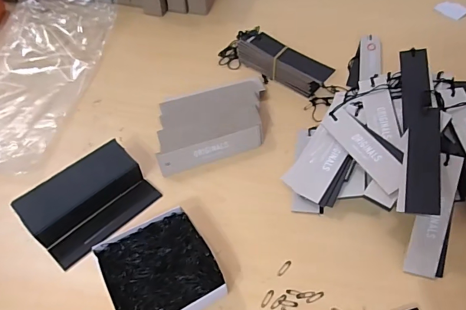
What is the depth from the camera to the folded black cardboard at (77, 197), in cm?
41.7
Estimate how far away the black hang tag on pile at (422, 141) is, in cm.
41.2
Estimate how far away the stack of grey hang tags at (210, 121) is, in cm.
48.5
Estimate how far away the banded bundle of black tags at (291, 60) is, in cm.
54.9
